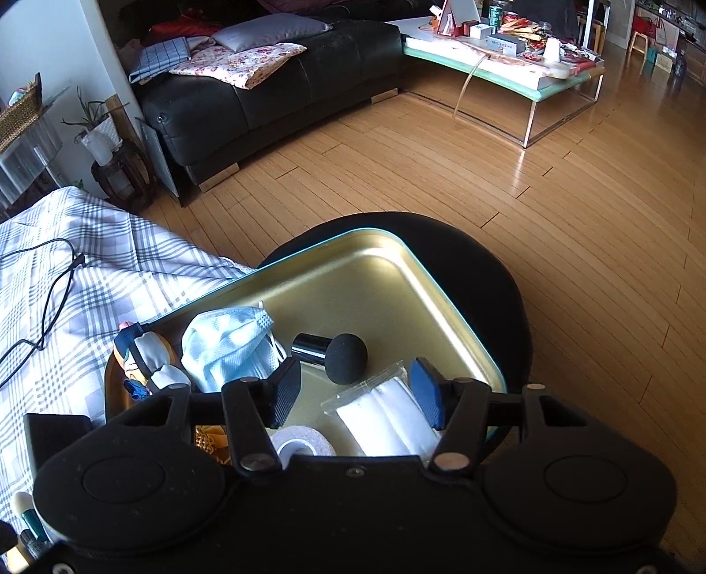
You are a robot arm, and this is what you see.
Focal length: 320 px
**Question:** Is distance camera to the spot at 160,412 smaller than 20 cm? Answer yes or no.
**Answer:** yes

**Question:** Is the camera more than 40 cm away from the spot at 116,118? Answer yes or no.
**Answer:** yes

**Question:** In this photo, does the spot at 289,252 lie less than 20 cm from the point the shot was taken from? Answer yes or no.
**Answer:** no

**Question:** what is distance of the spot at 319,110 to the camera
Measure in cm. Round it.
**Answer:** 109 cm

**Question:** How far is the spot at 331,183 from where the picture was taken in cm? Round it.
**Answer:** 97 cm

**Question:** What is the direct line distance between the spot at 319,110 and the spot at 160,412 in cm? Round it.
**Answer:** 123 cm

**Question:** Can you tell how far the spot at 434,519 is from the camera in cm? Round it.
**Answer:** 4 cm

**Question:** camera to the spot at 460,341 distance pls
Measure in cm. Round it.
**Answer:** 25 cm

